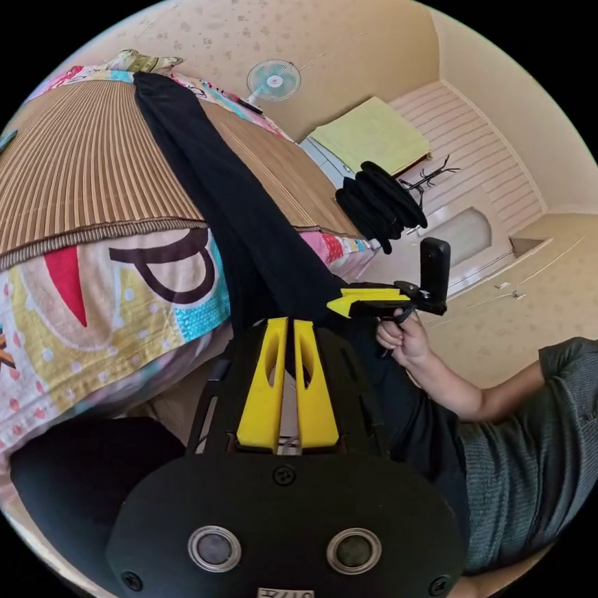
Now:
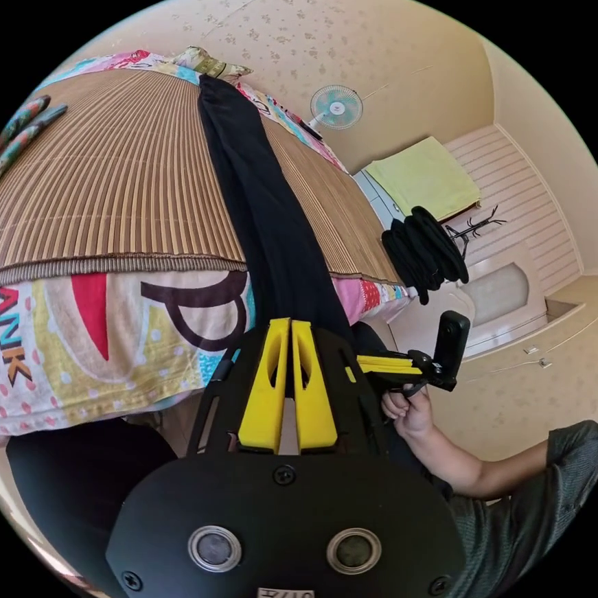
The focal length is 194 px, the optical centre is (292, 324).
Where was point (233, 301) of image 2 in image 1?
[198, 253]
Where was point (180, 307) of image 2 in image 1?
[149, 265]
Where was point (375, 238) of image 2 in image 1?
[329, 198]
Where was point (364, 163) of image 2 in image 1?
[309, 130]
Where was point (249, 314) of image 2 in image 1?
[216, 264]
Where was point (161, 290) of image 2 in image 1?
[128, 252]
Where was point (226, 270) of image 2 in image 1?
[187, 228]
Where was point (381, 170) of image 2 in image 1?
[326, 135]
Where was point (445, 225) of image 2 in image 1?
[398, 179]
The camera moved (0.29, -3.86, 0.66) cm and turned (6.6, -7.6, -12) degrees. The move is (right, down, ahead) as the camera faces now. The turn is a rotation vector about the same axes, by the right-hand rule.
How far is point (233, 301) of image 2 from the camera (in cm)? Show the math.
Same point in image 1: (198, 253)
Lens distortion: too large to triangulate
Depth ≈ 16.7 cm
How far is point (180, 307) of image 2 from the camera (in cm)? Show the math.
Same point in image 1: (149, 265)
Lens distortion: too large to triangulate
Depth ≈ 13.5 cm
